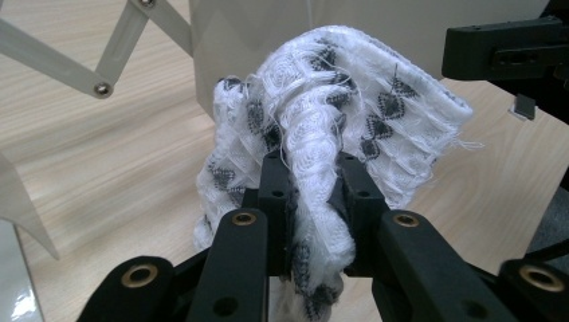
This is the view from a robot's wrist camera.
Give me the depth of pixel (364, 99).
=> 0.098m, roughly.
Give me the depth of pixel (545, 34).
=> 0.119m, roughly.
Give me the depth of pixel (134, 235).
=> 0.175m, roughly.
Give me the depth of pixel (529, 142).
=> 0.294m, roughly.
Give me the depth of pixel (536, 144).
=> 0.293m, roughly.
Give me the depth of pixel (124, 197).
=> 0.190m, roughly.
